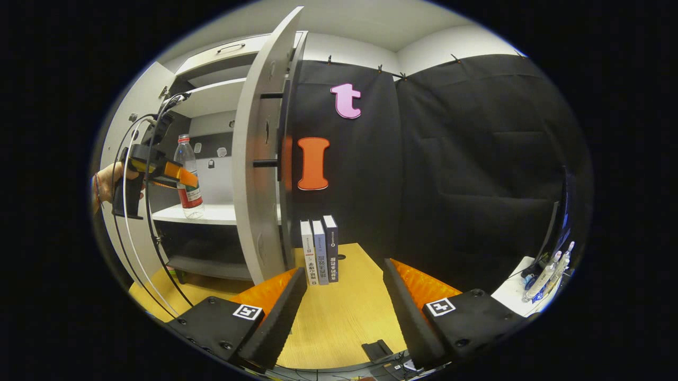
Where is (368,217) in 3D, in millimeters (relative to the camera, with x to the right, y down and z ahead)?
(172, 156, 978)

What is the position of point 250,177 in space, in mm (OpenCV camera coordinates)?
(-94, -21, 158)

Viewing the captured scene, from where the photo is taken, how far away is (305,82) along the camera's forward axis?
2.585ft

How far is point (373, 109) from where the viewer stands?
0.912 metres

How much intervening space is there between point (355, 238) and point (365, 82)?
3.823ft

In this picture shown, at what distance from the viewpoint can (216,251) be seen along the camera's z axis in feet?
1.596

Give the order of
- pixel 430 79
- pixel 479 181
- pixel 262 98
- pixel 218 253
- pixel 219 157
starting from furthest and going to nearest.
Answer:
pixel 430 79
pixel 479 181
pixel 219 157
pixel 218 253
pixel 262 98

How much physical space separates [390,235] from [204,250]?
3.402 ft

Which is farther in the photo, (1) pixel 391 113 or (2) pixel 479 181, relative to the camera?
(1) pixel 391 113

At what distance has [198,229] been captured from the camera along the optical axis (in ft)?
1.899

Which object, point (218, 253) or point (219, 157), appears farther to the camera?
point (219, 157)

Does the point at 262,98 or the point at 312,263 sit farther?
the point at 312,263

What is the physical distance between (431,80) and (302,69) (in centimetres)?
85.3

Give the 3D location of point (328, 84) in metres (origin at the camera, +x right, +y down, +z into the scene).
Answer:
(-0.070, -0.775, 0.827)

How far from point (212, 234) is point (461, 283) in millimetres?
1357

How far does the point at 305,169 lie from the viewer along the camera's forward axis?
837 mm

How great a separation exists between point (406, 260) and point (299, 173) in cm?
91.5

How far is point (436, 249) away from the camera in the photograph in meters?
0.821

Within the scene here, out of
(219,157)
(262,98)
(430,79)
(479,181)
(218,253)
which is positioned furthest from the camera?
(430,79)

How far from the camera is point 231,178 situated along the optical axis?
59.4 cm

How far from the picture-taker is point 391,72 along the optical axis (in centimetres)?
91.7

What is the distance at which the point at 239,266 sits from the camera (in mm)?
430

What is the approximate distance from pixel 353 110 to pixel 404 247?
103.1 cm
